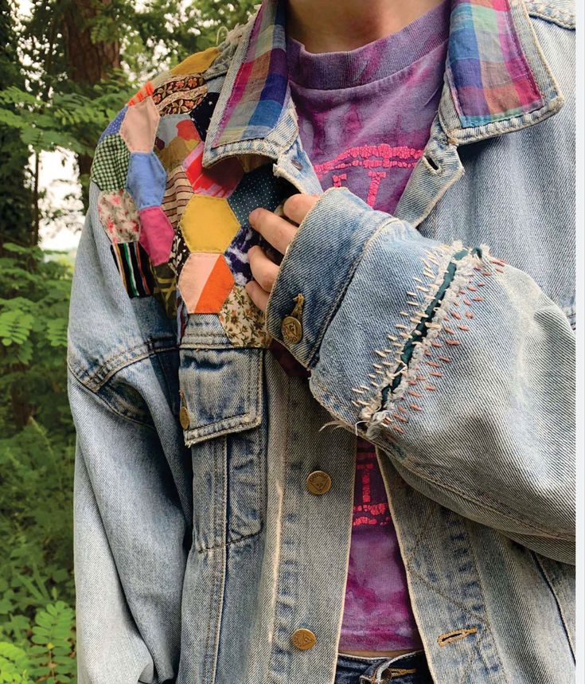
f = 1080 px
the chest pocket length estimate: 14 cm
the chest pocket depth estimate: 79 cm
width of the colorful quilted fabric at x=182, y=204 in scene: 14 cm
